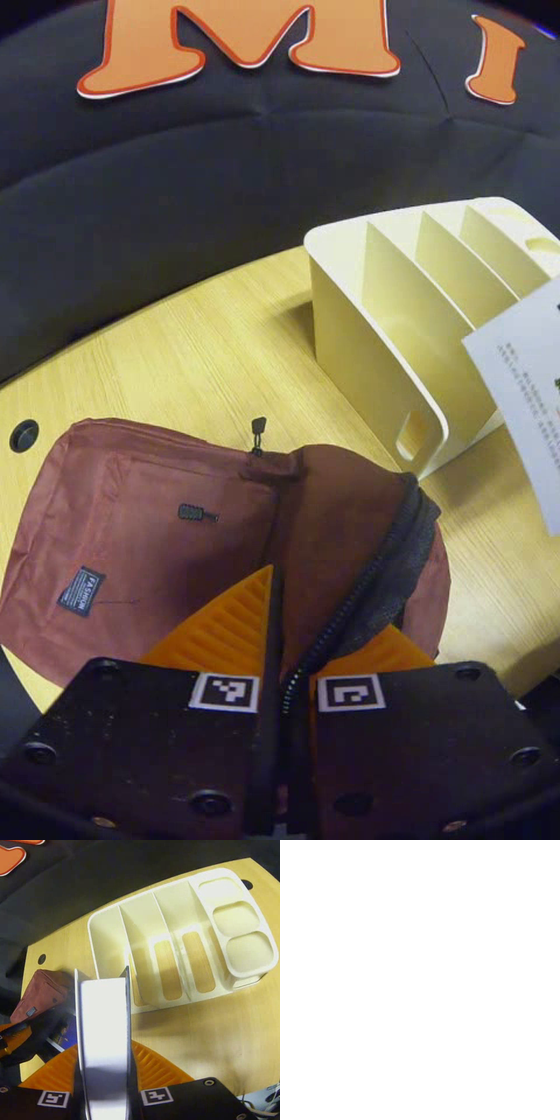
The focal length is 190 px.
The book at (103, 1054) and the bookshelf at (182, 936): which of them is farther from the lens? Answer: the bookshelf
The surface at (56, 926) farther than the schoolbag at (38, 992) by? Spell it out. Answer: fifteen centimetres
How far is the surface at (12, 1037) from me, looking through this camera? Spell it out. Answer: twenty-three centimetres
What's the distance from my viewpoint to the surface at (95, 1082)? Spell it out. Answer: ten centimetres
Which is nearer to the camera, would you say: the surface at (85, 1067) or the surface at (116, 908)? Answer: the surface at (85, 1067)
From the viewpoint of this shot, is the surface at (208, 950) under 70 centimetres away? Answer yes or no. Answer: yes
